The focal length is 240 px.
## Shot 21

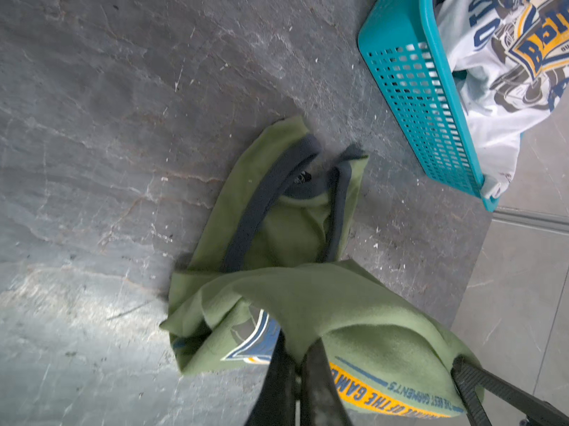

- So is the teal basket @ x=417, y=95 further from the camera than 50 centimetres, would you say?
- no
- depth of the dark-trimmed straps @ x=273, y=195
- That's 22.6 centimetres.
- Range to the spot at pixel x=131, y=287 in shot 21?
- It's 19.8 centimetres away.
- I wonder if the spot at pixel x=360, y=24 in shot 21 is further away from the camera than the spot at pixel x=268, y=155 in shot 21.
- yes
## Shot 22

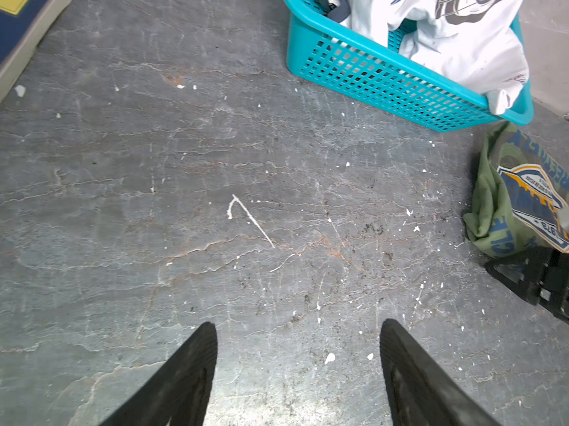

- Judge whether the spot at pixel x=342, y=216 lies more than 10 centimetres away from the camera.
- yes
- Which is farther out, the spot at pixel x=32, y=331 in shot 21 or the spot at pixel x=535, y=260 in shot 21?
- The spot at pixel x=535, y=260 in shot 21 is further away.
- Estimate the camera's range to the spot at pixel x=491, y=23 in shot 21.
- It's roughly 24.6 centimetres from the lens.
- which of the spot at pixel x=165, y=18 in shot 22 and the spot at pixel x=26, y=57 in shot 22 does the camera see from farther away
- Probably the spot at pixel x=165, y=18 in shot 22.
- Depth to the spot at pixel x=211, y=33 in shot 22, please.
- Depth: 29.4 centimetres.
